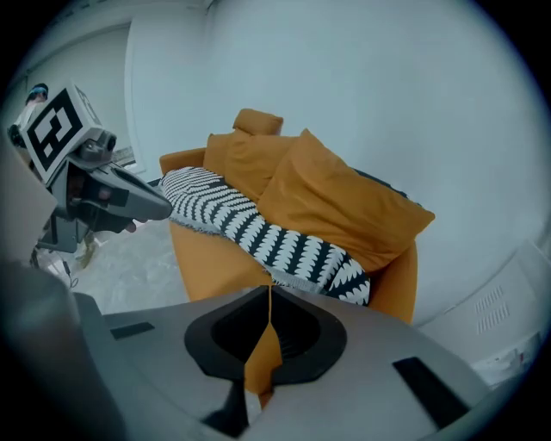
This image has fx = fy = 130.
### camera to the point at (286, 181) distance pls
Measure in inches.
16.6

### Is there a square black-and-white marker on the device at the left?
Yes, there is.

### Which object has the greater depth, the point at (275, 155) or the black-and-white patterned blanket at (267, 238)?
point at (275, 155)

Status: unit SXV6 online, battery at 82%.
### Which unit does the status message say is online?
The unit that is online is SXV6.

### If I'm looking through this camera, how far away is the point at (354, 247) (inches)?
12.5

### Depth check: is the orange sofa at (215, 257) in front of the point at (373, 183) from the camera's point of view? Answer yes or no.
no

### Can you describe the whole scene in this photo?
A wide-angle view looks past a grey gripper toward an orange seat with cushions and a black-and-white patterned cloth on it. On the left, another gripper-like device carries a cube with a black-and-white square marker. The wall behind is pale and plain.

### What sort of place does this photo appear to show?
It shows an indoor room with pale walls and a piece of upholstered seating.

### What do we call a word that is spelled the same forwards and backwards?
It is called a palindrome.

